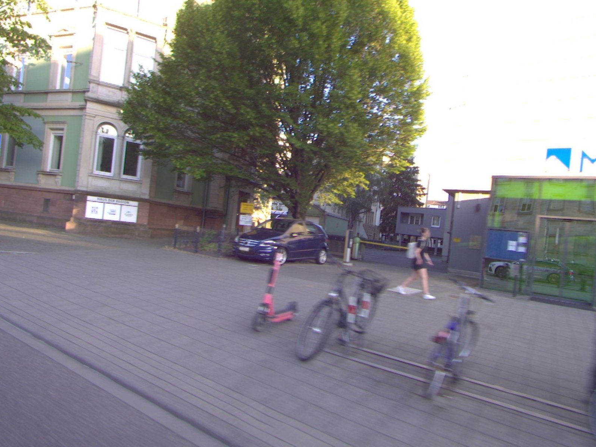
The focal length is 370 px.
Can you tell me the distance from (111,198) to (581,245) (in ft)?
67.2

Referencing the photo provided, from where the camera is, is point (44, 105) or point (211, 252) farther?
point (44, 105)

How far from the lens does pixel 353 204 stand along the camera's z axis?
156ft

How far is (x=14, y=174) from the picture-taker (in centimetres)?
1955

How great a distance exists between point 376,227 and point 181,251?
2072 inches

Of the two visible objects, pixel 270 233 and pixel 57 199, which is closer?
pixel 270 233

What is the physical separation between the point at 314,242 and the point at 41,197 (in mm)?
14158

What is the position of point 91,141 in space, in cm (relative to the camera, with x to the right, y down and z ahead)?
(-904, -345, 1666)

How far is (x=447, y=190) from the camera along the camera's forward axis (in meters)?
18.4

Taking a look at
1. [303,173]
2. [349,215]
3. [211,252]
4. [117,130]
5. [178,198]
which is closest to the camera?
[211,252]

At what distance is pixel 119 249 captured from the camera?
12.8 m

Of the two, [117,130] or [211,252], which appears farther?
[117,130]

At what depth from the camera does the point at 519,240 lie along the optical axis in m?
11.7

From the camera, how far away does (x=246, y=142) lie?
1505 centimetres

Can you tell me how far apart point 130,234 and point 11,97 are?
10269 mm

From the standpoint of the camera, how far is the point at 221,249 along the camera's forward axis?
549 inches

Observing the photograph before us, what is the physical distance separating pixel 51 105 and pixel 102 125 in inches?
156

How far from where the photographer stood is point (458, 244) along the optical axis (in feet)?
57.3

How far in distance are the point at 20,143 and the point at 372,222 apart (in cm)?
5017

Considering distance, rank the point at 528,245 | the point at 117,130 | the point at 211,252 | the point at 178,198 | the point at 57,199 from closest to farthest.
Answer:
1. the point at 528,245
2. the point at 211,252
3. the point at 117,130
4. the point at 57,199
5. the point at 178,198

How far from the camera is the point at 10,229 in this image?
15999 mm

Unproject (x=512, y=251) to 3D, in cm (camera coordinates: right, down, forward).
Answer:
(708, 89, 1178)

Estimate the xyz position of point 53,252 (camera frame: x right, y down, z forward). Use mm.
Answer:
(-7021, 814, 10890)
